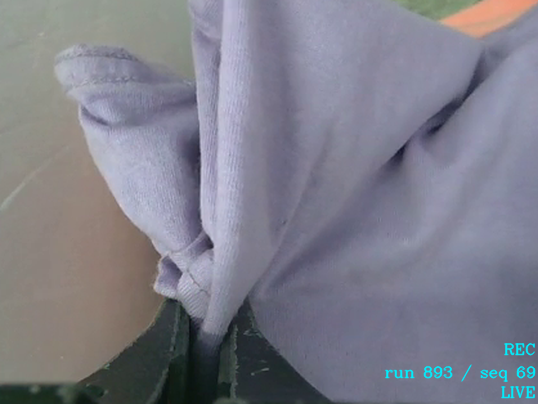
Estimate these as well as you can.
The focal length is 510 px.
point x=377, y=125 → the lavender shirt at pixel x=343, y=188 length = 0.9 in
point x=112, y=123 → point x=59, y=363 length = 6.5 in
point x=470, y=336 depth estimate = 6.8 in
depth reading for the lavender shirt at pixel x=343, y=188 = 6.2 in
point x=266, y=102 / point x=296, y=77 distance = 0.5 in
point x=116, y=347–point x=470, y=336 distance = 7.4 in
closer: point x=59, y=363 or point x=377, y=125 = point x=377, y=125
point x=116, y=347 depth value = 10.8 in
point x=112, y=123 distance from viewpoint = 5.1 in
